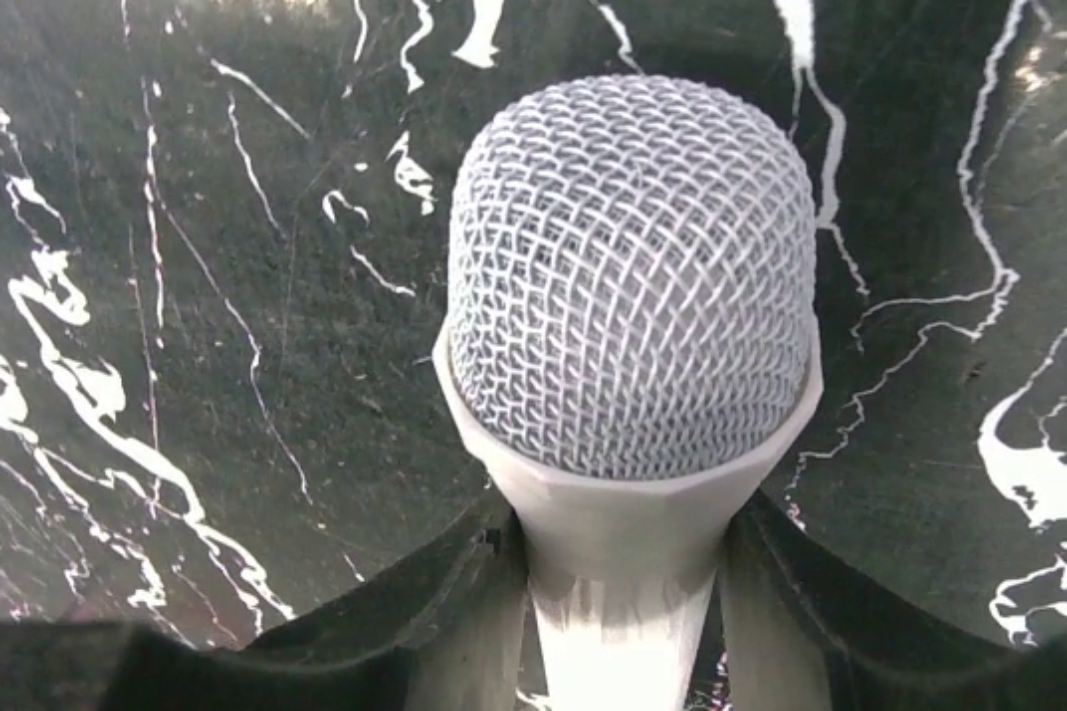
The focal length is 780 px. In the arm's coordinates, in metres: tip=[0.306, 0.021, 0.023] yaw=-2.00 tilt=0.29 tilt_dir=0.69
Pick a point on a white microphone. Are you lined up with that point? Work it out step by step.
White microphone: at (626, 353)
Going straight down, the gripper lands at: (626, 490)
Gap right in the image ~ 0.010 m
Gap up in the image ~ 0.062 m
Image right, in the arm's axes = (cos(yaw), sin(yaw)) = (cos(-2.00), sin(-2.00)) = (-0.416, -0.909)
Image up, in the arm's axes = (-sin(yaw), cos(yaw)) = (0.909, -0.416)
Move = gap right * image right + gap up * image up = 0.010 * (-0.416, -0.909) + 0.062 * (0.909, -0.416) = (0.052, -0.035) m
New position = tip + move = (0.306, 0.021) + (0.052, -0.035) = (0.358, -0.014) m
Distance to move = sqrt(0.052**2 + (-0.035)**2) = 0.063 m
Lined up (within 0.02 m)? 0.063 >= 0.02, so no
